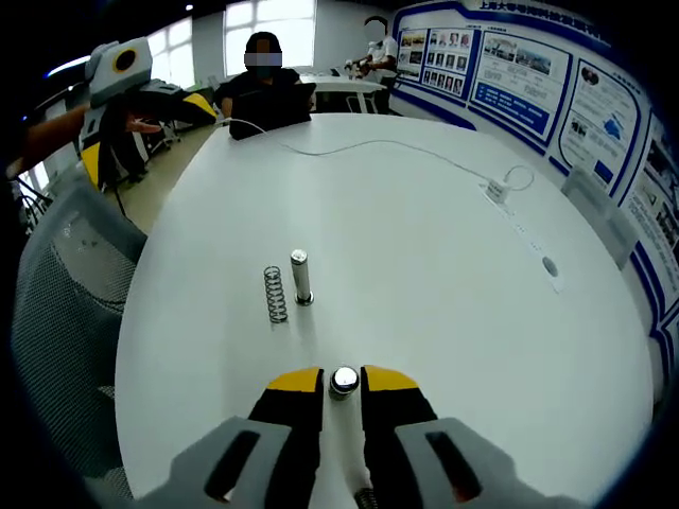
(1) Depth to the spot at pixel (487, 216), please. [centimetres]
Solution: 30.1 centimetres
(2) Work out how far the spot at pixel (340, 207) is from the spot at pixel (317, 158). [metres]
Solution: 0.154 metres
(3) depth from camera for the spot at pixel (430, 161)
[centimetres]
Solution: 40.6 centimetres
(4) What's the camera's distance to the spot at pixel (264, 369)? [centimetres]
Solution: 15.1 centimetres
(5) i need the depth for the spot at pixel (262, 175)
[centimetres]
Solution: 32.5 centimetres
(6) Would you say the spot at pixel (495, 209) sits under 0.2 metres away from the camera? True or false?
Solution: false
